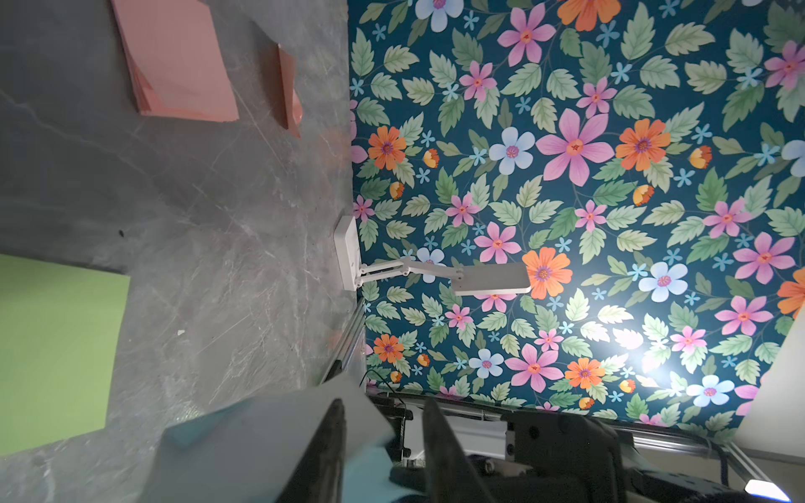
**Question:** How far in the gripper's pointing direction does the green square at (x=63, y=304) lie beyond the fingertips?
**Answer:** 5 centimeters

**Question:** Determine the left-right offset of the green square from the fingertips.
**Answer:** left: 16 centimeters

